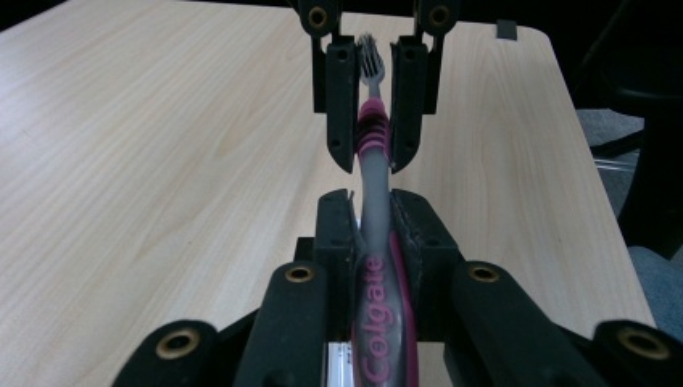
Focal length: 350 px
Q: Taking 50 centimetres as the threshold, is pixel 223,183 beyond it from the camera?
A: no
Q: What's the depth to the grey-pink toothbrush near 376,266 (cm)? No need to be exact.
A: The depth is 8 centimetres.
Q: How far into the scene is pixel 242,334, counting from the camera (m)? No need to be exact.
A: 0.07 metres.
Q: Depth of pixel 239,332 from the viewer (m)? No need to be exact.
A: It's about 0.07 metres away.
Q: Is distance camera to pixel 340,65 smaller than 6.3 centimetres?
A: no
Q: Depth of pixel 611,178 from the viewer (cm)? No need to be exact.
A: The camera is 94 centimetres from pixel 611,178.
